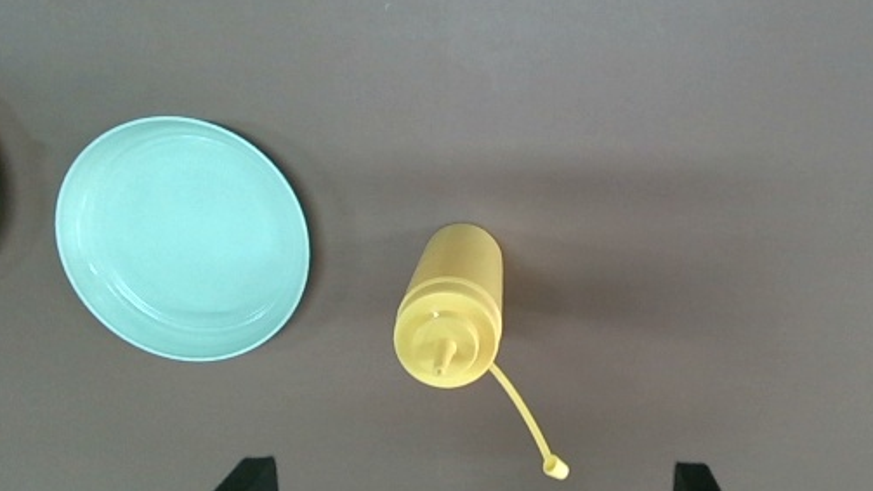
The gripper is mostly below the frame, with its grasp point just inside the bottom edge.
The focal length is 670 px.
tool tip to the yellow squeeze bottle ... 230mm
